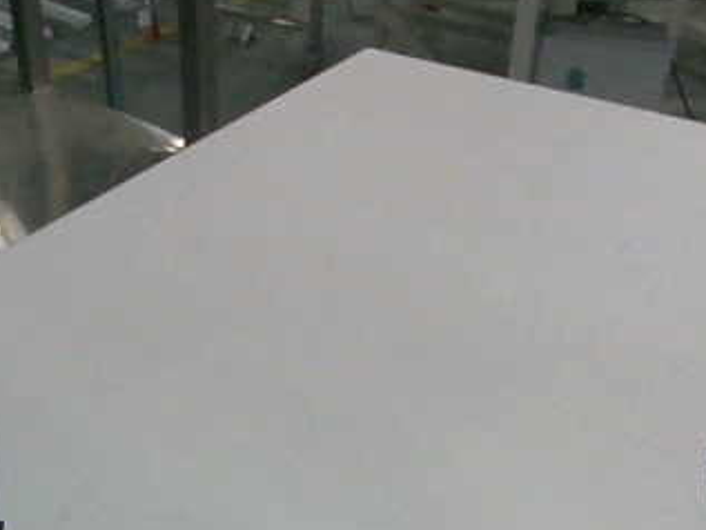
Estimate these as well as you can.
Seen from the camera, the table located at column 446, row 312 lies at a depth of 0.569 m.
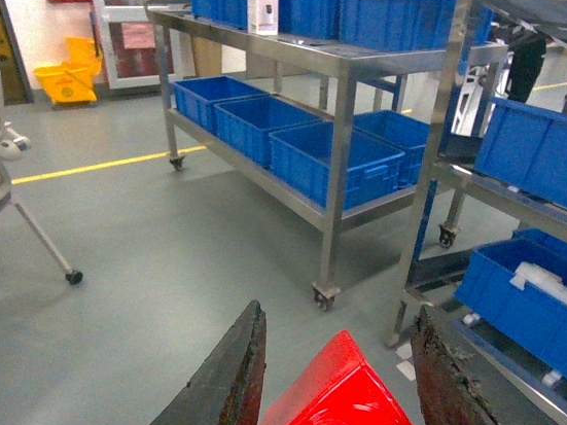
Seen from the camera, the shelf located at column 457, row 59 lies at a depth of 0.917 m.
